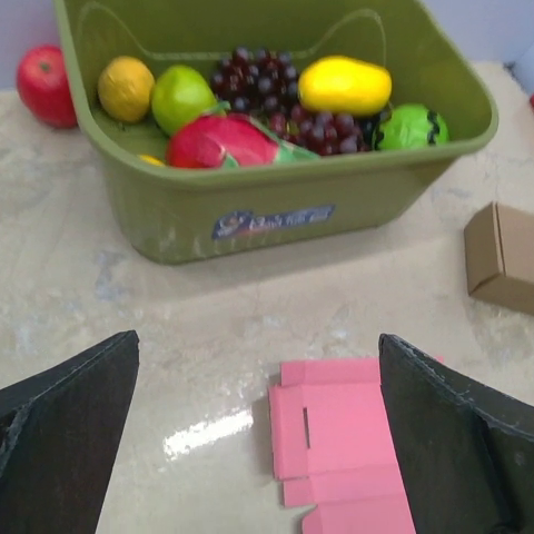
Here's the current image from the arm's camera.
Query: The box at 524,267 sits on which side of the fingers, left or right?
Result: right
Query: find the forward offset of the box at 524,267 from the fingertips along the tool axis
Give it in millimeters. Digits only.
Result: 237
